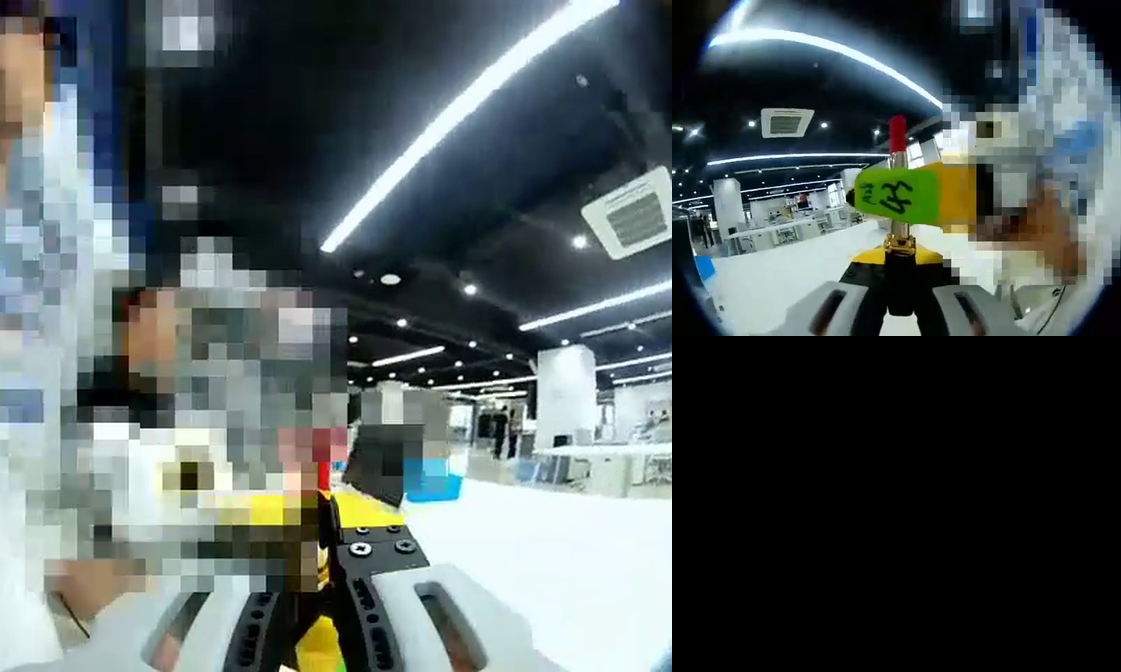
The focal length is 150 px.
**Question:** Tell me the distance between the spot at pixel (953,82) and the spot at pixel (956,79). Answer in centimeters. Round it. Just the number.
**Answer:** 11

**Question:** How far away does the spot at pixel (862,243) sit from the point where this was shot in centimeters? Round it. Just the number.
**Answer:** 70

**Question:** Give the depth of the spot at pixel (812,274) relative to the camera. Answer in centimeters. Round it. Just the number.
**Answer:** 38

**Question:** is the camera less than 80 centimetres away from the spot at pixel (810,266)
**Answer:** Yes

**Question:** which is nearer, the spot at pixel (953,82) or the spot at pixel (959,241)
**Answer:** spot at pixel (959,241)

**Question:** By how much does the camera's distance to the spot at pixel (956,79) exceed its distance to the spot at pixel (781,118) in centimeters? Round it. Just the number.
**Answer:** 86

